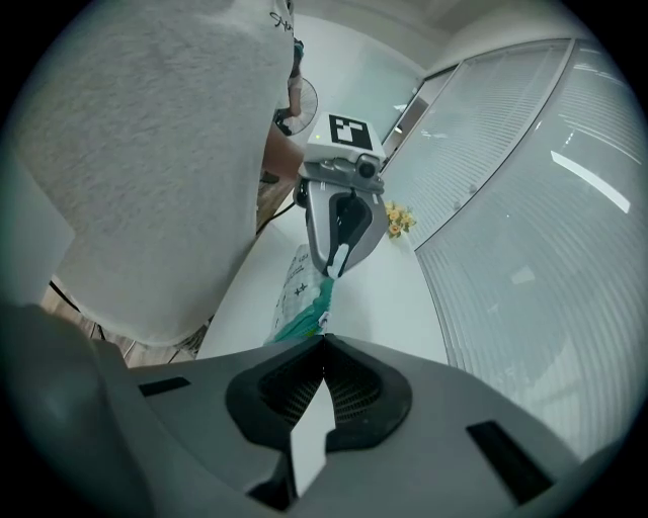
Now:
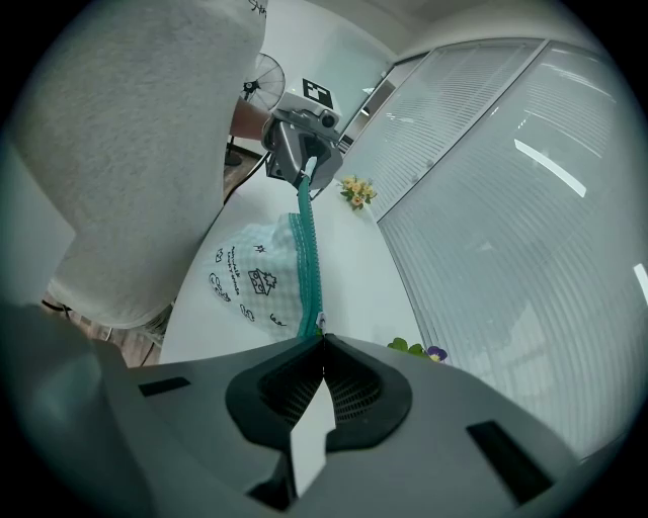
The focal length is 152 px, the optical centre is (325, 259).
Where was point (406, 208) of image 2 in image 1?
[446, 237]
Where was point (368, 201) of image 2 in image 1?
[406, 230]
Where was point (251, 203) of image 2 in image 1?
[288, 238]
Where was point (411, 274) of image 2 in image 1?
[448, 311]
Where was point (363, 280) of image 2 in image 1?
[398, 320]
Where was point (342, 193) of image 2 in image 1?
hidden
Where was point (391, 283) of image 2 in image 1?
[426, 322]
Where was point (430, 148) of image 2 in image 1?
[472, 170]
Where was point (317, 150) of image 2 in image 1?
moved
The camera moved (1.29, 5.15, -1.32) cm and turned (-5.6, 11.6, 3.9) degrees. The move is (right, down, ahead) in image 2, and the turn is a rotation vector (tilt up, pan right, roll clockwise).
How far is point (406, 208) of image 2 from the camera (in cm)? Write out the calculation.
In image 1: (446, 237)
Lens distortion: too large to triangulate
Estimated depth: about 62.2 cm
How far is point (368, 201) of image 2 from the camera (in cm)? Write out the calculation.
In image 1: (406, 230)
Lens distortion: too large to triangulate
Estimated depth: about 61.7 cm
